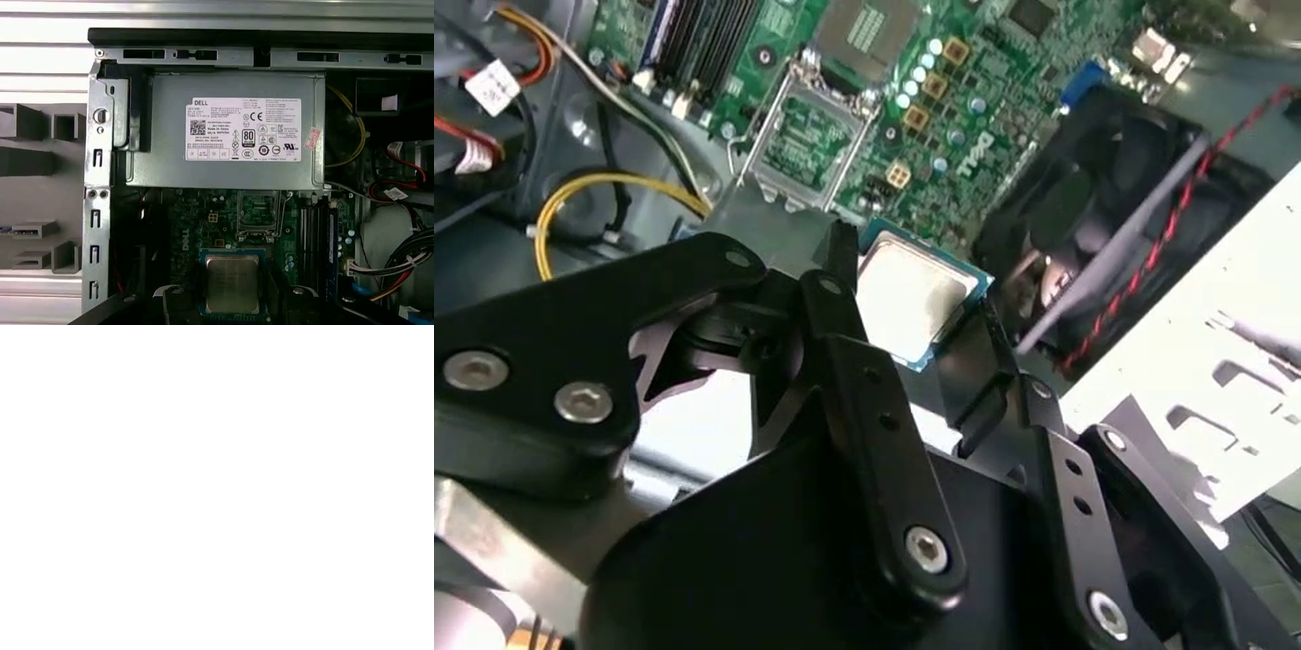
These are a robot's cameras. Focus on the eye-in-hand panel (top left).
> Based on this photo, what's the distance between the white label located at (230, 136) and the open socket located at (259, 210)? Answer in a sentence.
Going straight from the white label located at (230, 136) to the open socket located at (259, 210) covers 16.3cm.
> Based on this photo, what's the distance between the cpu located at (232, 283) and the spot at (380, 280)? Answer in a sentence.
Going straight from the cpu located at (232, 283) to the spot at (380, 280) covers 24.3cm.
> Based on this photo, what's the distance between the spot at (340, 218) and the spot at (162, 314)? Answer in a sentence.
Going straight from the spot at (340, 218) to the spot at (162, 314) covers 27.9cm.
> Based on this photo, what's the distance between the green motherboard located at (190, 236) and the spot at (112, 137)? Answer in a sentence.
Going straight from the green motherboard located at (190, 236) to the spot at (112, 137) covers 18.7cm.
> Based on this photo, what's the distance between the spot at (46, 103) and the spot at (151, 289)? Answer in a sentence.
Going straight from the spot at (46, 103) to the spot at (151, 289) covers 27.8cm.
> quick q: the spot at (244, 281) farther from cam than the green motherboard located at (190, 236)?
Nope
